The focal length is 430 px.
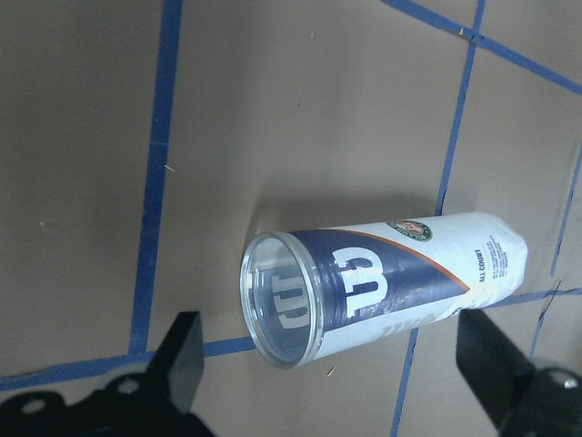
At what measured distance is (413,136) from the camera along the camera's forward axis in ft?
1.07

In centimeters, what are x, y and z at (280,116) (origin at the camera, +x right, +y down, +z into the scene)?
(-1.1, -6.1, 25.7)

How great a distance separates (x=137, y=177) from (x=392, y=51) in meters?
0.19

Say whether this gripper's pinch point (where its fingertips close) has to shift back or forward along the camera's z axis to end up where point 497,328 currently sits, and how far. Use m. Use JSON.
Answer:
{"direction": "back", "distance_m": 0.030}

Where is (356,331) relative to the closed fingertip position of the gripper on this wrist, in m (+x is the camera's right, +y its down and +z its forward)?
(0.019, 0.022, 0.066)

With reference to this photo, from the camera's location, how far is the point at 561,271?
0.53 metres

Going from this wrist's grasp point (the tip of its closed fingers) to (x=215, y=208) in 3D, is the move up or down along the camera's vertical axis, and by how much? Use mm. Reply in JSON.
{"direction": "up", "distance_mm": 44}

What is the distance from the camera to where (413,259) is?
0.25m

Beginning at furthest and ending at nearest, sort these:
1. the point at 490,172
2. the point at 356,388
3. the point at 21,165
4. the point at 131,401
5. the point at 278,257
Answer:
the point at 490,172
the point at 356,388
the point at 278,257
the point at 21,165
the point at 131,401

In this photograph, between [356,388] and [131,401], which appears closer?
[131,401]

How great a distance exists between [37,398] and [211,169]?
0.525 ft

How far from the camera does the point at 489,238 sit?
0.980 feet

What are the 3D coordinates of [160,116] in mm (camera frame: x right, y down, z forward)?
(-71, -52, 218)

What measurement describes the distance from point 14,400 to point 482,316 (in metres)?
0.13

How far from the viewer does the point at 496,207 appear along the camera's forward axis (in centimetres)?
41.2

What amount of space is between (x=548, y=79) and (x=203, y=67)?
14.11 inches

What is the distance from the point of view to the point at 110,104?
20.4 cm

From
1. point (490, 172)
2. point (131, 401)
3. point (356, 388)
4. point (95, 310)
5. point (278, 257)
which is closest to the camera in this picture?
point (131, 401)

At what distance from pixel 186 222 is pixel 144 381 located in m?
0.14

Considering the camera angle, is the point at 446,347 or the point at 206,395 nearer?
the point at 206,395

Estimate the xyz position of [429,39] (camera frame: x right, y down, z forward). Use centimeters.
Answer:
(9.7, -13.1, 31.4)

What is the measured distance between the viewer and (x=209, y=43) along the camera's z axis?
0.22 m

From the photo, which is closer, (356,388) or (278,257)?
(278,257)

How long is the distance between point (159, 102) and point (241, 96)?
0.152 feet

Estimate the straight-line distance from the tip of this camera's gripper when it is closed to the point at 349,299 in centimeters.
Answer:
6.0

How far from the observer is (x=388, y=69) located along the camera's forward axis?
0.978ft

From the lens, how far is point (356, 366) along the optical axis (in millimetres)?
345
